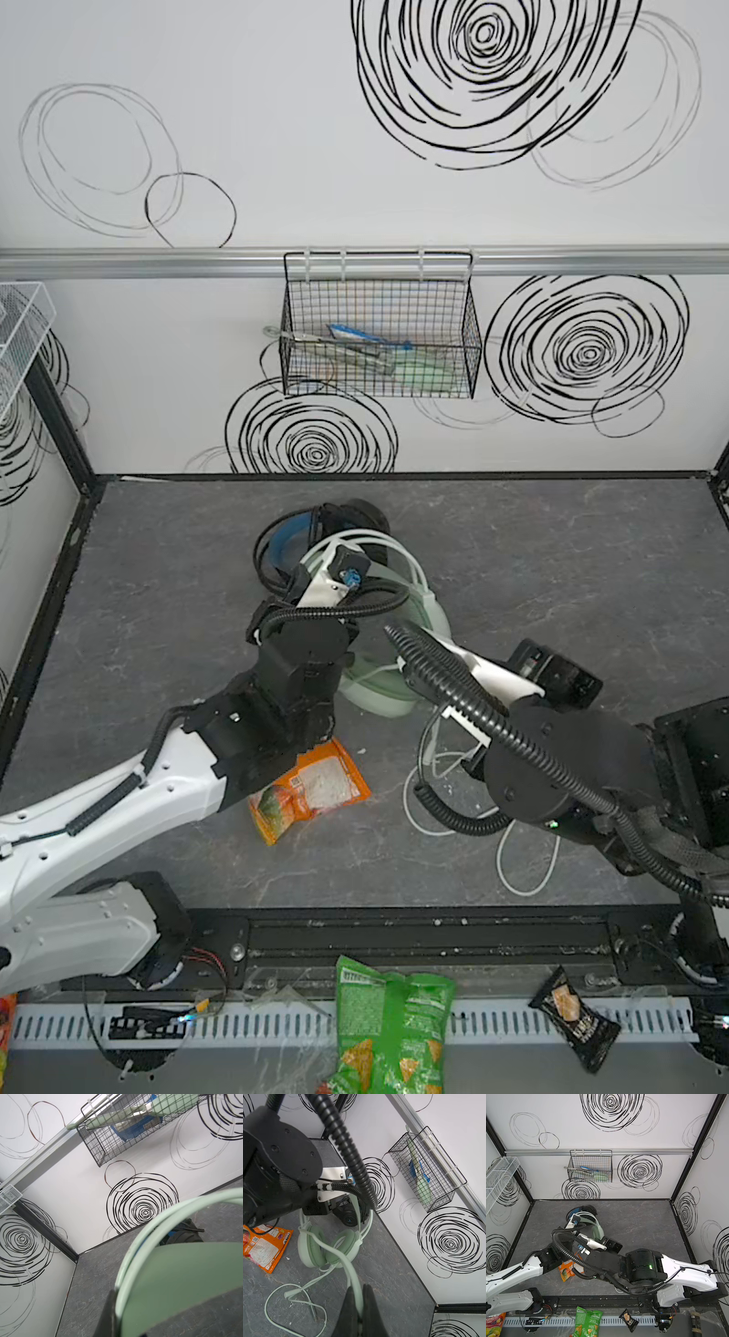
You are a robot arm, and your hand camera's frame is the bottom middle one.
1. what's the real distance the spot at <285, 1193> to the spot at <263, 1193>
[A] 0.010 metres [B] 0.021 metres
B
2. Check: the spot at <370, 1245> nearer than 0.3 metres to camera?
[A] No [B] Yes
A
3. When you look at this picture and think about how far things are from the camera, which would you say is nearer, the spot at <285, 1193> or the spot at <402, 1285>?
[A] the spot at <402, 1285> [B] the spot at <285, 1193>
B
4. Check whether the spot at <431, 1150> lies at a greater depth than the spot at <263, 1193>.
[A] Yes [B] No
A
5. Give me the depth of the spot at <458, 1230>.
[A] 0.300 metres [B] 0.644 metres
B
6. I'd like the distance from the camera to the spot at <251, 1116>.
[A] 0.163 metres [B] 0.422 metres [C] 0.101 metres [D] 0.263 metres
C
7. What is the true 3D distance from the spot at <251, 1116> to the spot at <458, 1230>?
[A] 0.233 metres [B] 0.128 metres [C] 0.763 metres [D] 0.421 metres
C
